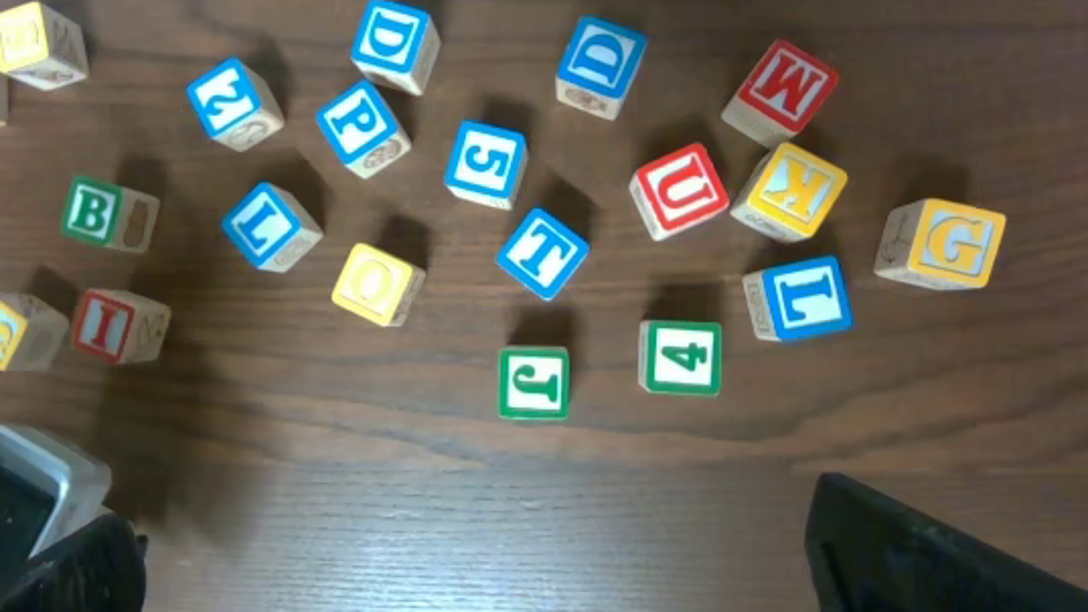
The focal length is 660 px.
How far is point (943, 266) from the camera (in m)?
0.26
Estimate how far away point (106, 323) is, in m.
0.32
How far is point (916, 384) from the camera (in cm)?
28.9
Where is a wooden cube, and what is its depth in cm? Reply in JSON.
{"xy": [15, 335], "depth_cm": 32.7}
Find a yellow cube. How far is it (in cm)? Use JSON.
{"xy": [797, 181], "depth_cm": 27.0}
